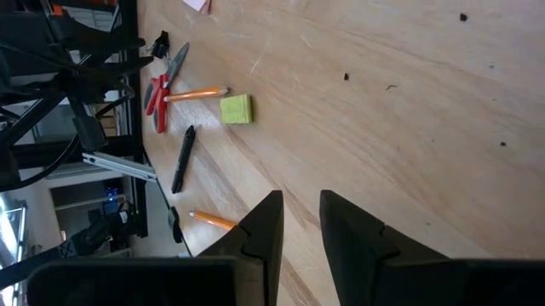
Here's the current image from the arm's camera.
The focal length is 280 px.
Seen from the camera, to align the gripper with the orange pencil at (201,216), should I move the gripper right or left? left
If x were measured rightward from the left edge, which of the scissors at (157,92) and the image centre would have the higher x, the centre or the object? the centre
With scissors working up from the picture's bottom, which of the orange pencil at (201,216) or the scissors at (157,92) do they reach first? the orange pencil
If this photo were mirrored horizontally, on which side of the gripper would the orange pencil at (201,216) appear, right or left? right
